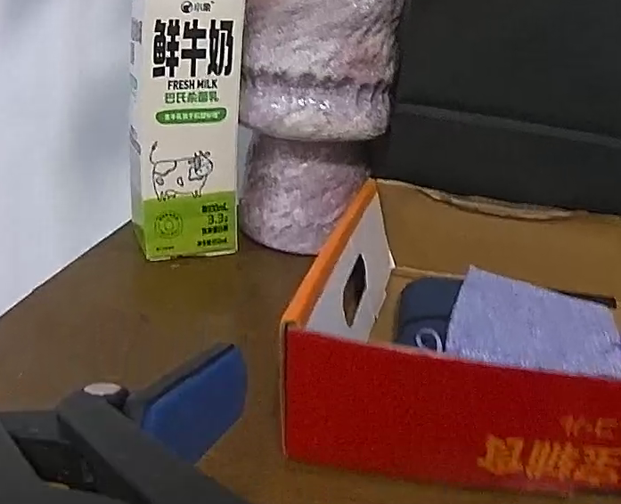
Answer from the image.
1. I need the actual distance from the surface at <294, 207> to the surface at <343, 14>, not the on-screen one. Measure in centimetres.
14.9 cm
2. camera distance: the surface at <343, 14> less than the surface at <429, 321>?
no
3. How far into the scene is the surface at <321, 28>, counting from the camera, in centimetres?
44.0 cm
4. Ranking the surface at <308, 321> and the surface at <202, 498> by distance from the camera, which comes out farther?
the surface at <308, 321>
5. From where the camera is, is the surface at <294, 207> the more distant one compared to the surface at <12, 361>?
yes
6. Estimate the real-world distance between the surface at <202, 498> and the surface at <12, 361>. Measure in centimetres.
32.1 cm
